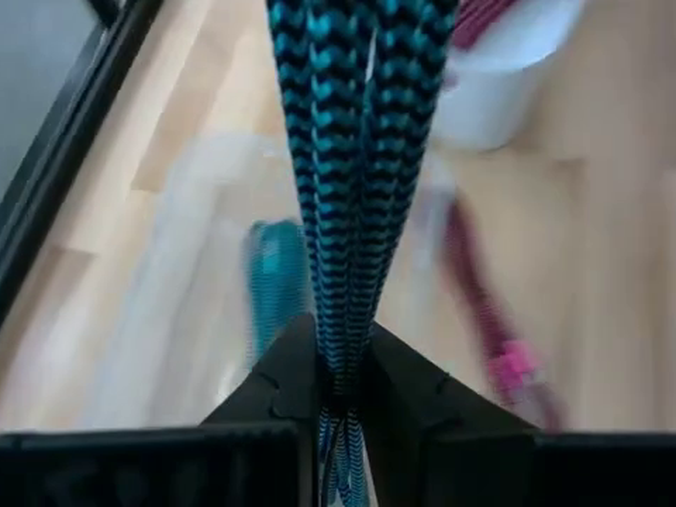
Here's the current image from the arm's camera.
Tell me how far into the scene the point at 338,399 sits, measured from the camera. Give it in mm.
88
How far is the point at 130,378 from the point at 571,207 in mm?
290
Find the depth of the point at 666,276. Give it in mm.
260
